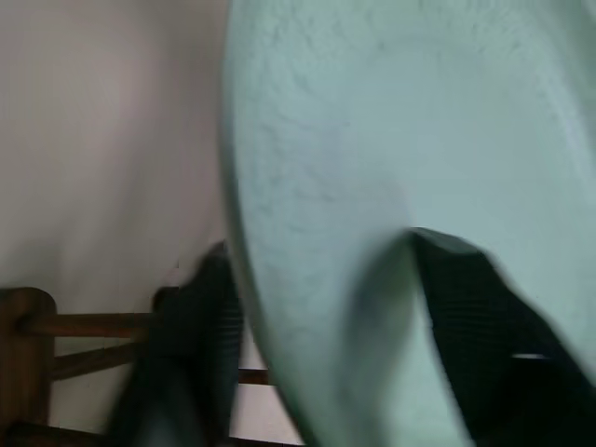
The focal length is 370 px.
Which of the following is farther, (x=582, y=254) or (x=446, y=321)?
(x=582, y=254)

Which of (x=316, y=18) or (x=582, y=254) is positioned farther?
(x=582, y=254)

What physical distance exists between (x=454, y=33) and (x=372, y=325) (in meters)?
0.107

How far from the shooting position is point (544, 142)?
0.161m

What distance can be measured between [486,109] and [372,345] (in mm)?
105

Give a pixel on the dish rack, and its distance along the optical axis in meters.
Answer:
[37, 349], 0.145 meters

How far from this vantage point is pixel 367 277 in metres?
0.093

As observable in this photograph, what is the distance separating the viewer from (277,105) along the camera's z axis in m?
0.084

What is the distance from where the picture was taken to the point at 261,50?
83mm

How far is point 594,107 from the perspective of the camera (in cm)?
15.4

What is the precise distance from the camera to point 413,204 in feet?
0.349

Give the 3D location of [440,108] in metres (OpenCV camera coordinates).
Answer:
(0.049, -0.038, 0.122)

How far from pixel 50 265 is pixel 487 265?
0.599 feet

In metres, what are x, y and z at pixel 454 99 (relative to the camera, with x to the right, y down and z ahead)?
(0.057, -0.043, 0.128)

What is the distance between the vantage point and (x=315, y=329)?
81mm

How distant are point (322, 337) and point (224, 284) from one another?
0.028 metres

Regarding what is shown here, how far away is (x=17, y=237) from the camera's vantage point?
0.526 feet

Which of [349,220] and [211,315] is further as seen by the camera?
[349,220]
